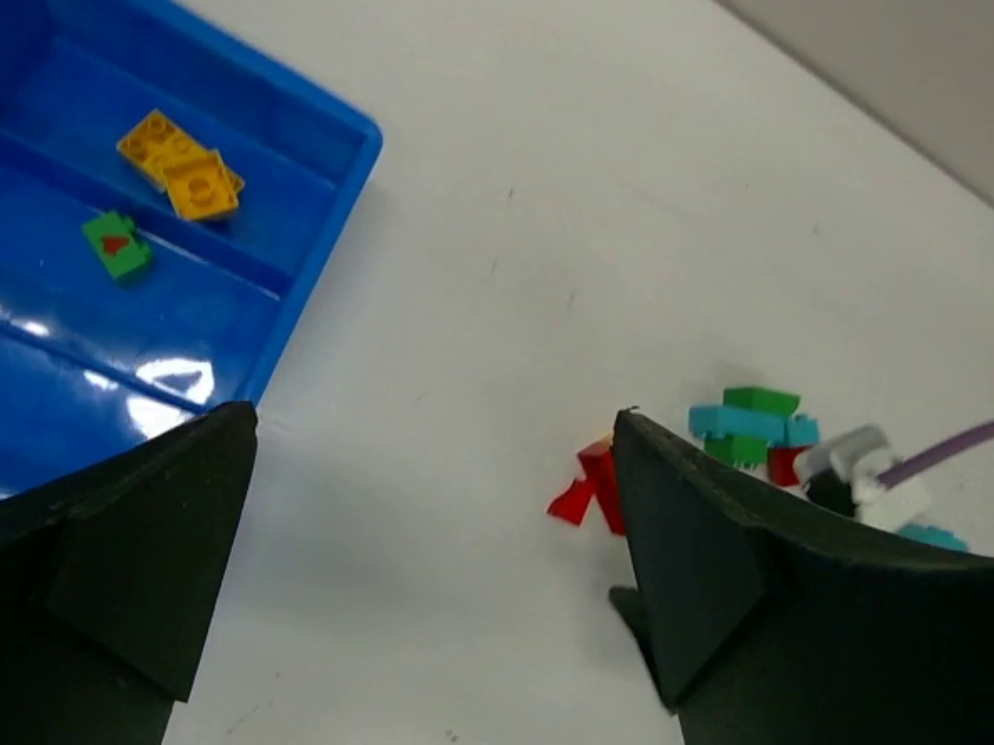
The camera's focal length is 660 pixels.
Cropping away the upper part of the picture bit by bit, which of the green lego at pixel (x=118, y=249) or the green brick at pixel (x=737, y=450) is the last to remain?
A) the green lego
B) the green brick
B
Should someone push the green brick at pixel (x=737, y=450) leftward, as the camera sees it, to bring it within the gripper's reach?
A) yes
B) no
A
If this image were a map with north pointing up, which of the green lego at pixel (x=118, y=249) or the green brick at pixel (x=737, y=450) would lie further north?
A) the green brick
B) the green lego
B
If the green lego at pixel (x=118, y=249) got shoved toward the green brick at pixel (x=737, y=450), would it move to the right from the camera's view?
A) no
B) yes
B
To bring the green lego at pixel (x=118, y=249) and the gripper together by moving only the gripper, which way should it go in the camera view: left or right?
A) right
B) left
B
